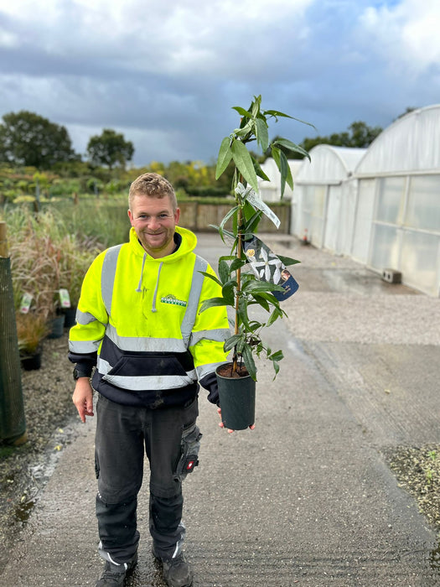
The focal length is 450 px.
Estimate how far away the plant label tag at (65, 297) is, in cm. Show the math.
Endpoints: (63, 288), (66, 308)
Real size: about 23.2 cm
Size in pixels = sqrt((66 - 63)^2 + (308 - 288)^2) = 20 px
Distance from the camera = focal length * real size / size in pixels = 450 * 23.2 / 20 = 522.0 cm
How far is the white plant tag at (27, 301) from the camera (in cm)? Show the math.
Endpoints: (28, 292), (22, 313)
Real size: about 22.6 cm
Size in pixels = sqrt((28 - 22)^2 + (313 - 292)^2) = 22 px
Distance from the camera = focal length * real size / size in pixels = 450 * 22.6 / 22 = 462.3 cm
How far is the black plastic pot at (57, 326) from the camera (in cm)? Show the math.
Endpoints: (57, 314), (55, 338)
Real size: about 28.4 cm
Size in pixels = sqrt((57 - 55)^2 + (338 - 314)^2) = 24 px
Distance from the camera = focal length * real size / size in pixels = 450 * 28.4 / 24 = 532.5 cm
